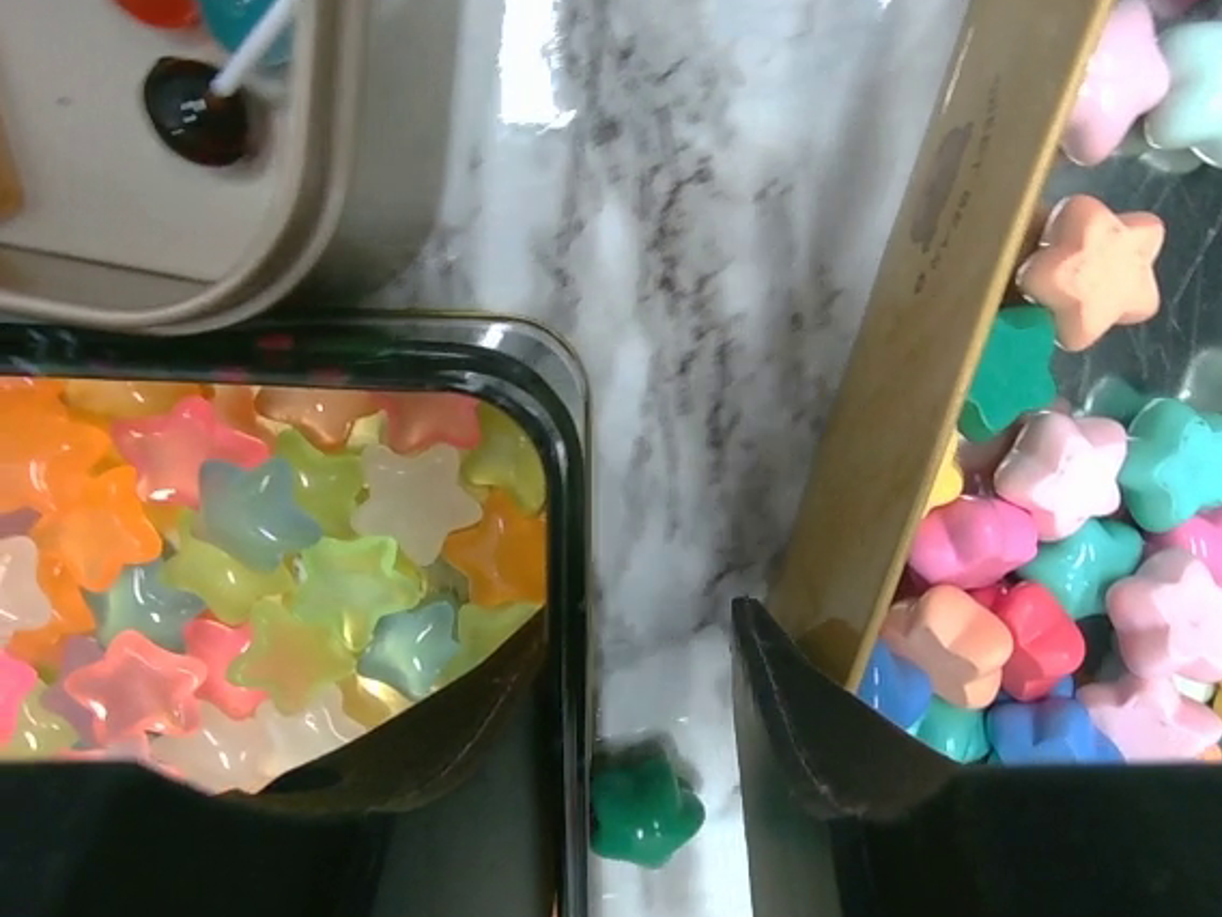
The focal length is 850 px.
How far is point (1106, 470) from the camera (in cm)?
14.2
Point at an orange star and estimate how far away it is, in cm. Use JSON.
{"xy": [500, 554], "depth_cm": 13.9}
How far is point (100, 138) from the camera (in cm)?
12.8
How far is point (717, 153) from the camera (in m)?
0.140
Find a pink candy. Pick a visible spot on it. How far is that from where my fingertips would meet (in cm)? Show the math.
Where the fingertips would meet: pixel (658, 618), depth ≈ 14.9 cm
Pink candy: pixel (973, 543), depth ≈ 14.0 cm
Forward = object depth - fingertip depth = 14.0 - 14.9 = -0.9 cm
Right of the fingertips ≈ 5.3 cm
Down from the fingertips ≈ -1.3 cm
Distance = √(forward² + right² + down²) = √((-0.9)² + 5.3² + (-1.3)²) = 5.5 cm
